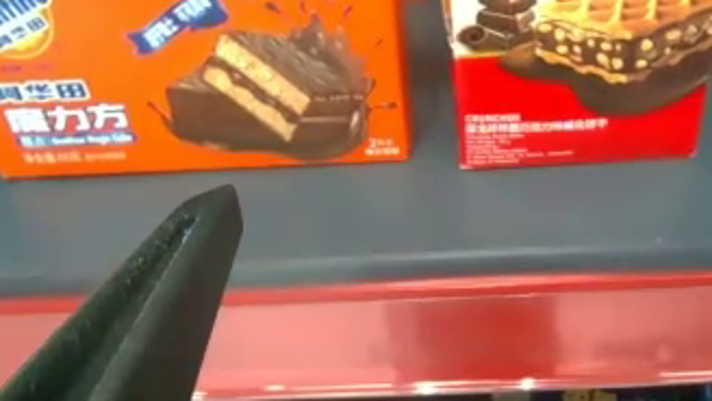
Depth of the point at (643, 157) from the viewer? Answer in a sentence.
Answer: From the viewpoint of this photo, the point at (643, 157) is 27.5 centimetres away.
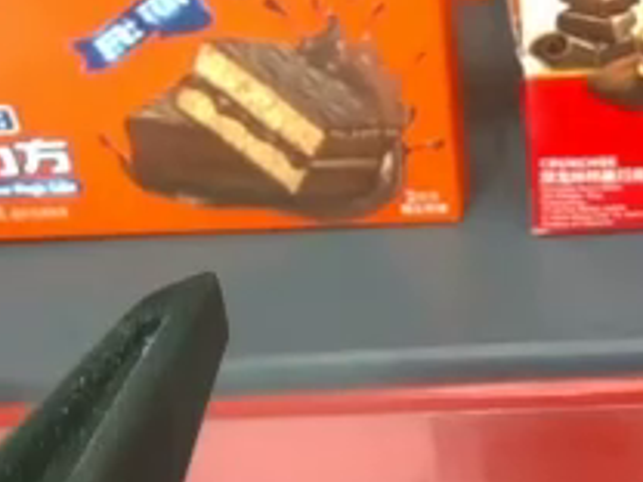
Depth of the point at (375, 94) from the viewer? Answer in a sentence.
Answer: From the viewpoint of this photo, the point at (375, 94) is 28.3 centimetres away.
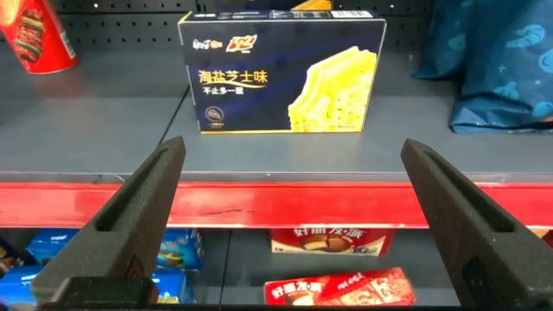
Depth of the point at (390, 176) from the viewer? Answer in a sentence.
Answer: From the viewpoint of this photo, the point at (390, 176) is 28.9 centimetres away.
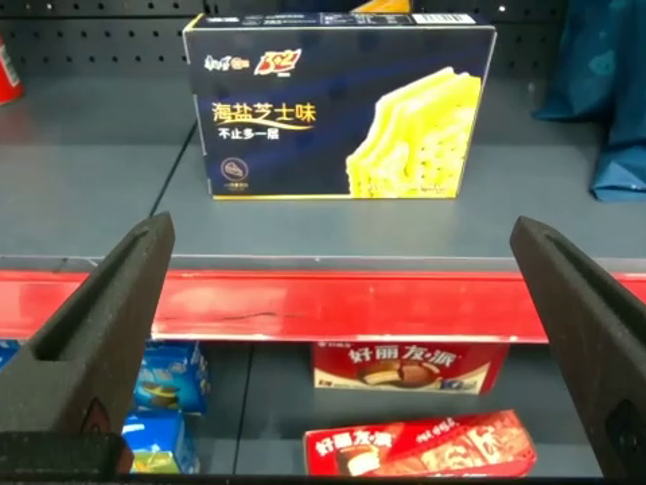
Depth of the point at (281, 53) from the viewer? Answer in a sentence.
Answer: From the viewpoint of this photo, the point at (281, 53) is 29.5 centimetres away.
